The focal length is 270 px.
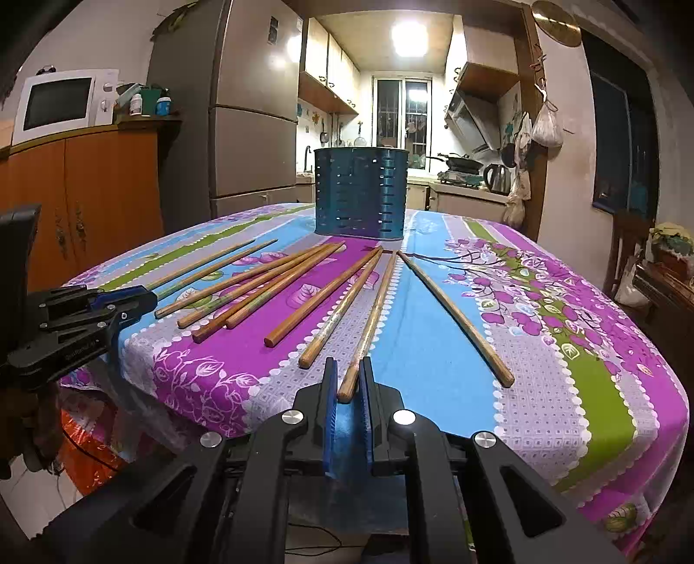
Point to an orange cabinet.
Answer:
(100, 191)

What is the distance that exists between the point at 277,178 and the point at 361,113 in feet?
8.608

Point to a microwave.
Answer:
(61,102)

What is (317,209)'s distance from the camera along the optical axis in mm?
414

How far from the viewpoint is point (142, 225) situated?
754 mm

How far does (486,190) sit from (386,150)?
160.9 centimetres

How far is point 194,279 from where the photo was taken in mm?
247

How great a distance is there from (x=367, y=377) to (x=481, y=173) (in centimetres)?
234.5

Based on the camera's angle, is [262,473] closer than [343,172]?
Yes

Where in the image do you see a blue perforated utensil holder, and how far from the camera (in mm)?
[360, 195], 377 mm

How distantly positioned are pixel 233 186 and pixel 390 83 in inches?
125.24

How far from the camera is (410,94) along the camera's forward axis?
2722 millimetres

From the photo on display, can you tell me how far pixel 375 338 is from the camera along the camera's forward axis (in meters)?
0.165

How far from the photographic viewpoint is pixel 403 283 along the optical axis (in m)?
0.245

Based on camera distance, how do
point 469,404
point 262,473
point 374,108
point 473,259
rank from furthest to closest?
point 374,108 > point 473,259 > point 469,404 > point 262,473

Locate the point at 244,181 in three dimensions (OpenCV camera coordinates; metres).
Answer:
(-0.395, -0.446, 0.930)

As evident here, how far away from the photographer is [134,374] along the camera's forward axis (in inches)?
5.57

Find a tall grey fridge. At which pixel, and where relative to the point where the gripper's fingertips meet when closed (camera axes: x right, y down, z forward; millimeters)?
(252, 130), offset (-373, -693, 744)

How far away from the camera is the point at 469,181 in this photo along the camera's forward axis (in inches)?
71.85

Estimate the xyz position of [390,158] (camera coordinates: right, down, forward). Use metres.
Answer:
(0.064, -0.197, 0.344)

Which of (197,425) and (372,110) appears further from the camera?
(372,110)
